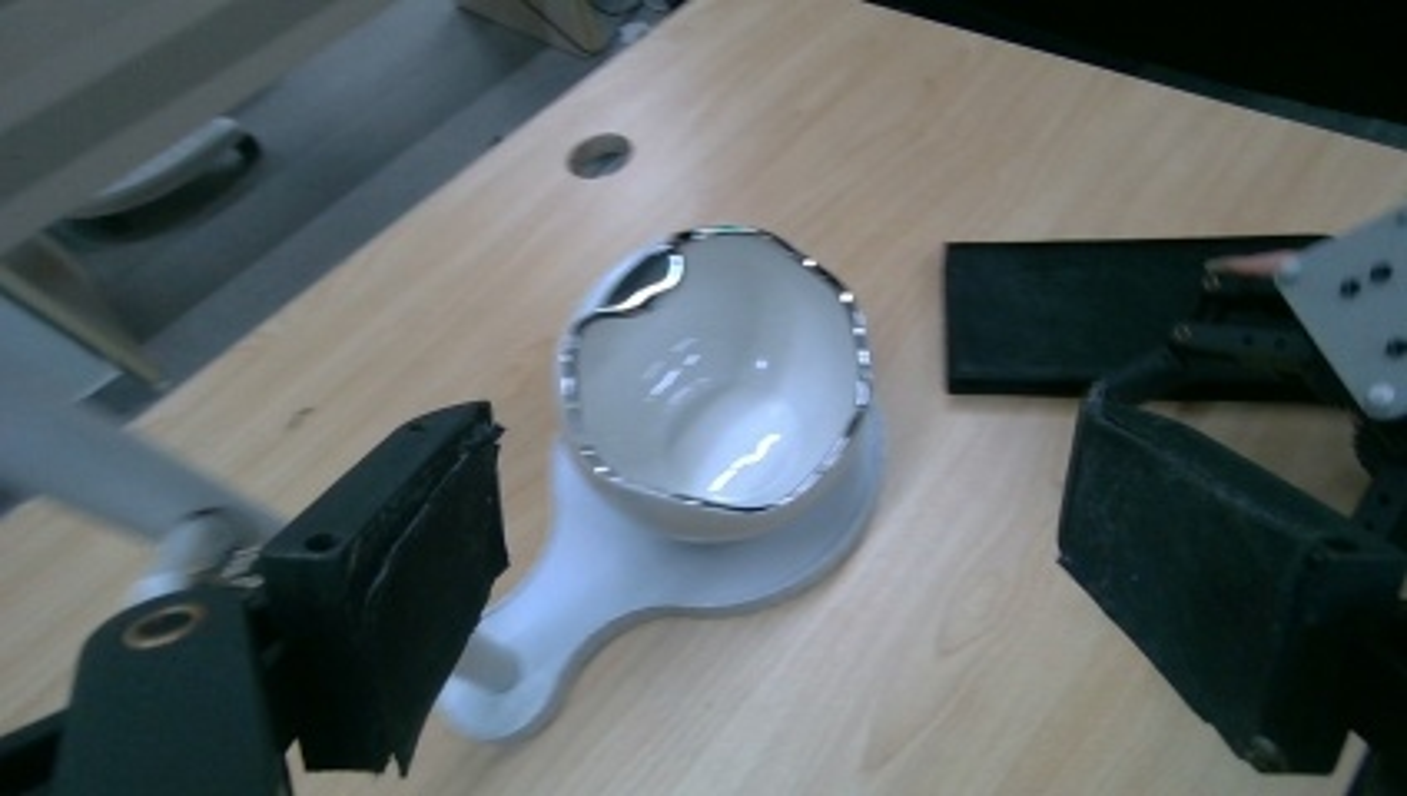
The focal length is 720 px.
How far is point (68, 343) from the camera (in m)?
1.22
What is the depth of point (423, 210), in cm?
53.0
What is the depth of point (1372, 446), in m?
0.23
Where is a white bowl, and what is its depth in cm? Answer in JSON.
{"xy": [715, 343], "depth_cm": 36.1}
